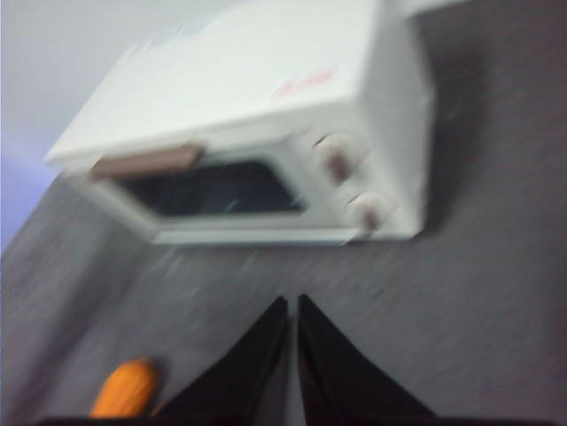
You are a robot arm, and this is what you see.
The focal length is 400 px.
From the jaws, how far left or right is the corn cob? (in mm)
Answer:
left 172 mm
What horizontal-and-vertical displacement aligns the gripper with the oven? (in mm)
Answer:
left 26 mm, up 8 mm
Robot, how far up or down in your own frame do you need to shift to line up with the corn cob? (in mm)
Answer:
down 251 mm
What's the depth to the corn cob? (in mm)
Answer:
~417 mm
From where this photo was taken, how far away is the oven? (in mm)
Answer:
~319 mm
